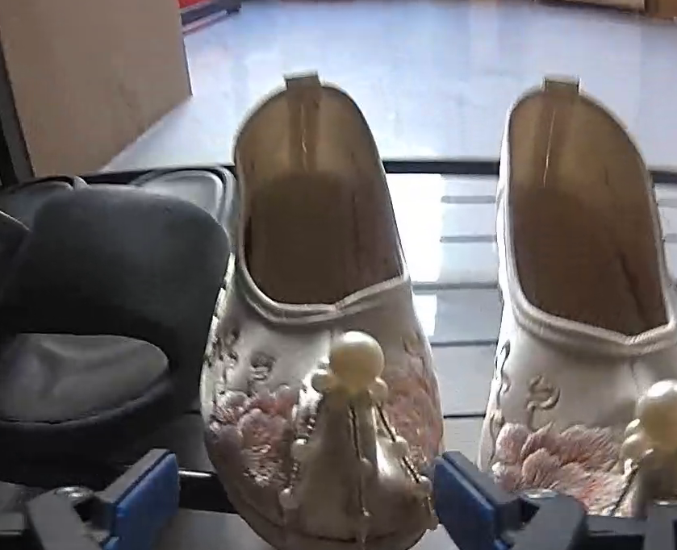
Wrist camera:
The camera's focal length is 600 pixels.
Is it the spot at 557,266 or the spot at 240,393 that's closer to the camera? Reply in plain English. The spot at 557,266 and the spot at 240,393 differ in depth, and the closer of them is the spot at 240,393.
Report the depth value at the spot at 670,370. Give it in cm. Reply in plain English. The camera is separated from the spot at 670,370 by 15.5 centimeters.
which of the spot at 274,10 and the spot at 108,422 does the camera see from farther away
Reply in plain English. Between the spot at 274,10 and the spot at 108,422, the greater distance from the camera belongs to the spot at 274,10.
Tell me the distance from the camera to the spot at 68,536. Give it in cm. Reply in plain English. Relative to the camera, the spot at 68,536 sits at a depth of 7.2 centimeters.
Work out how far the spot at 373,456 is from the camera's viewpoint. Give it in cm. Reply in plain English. In camera coordinates, the spot at 373,456 has a depth of 14.0 centimeters.
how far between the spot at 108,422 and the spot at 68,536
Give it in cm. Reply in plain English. Measured in 3D, the distance from the spot at 108,422 to the spot at 68,536 is 15.5 centimeters.
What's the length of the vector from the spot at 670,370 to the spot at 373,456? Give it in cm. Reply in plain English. The distance separating the spot at 670,370 and the spot at 373,456 is roughly 9.2 centimeters.
